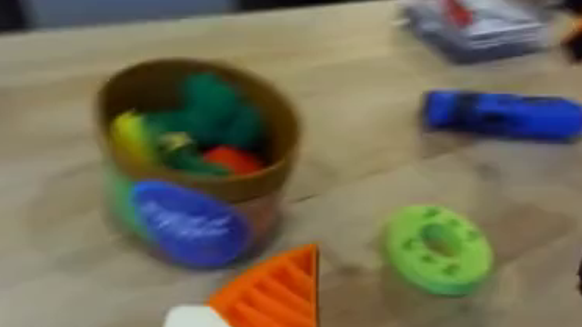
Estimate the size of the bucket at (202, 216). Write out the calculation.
Physical size ≈ 15.4 cm
Edges: (180, 263), (205, 61)
Size in the image = √((205 - 180)² + (263 - 61)²) = 204 px
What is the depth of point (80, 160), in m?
0.47
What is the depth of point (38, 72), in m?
0.53
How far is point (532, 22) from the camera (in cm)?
81.5
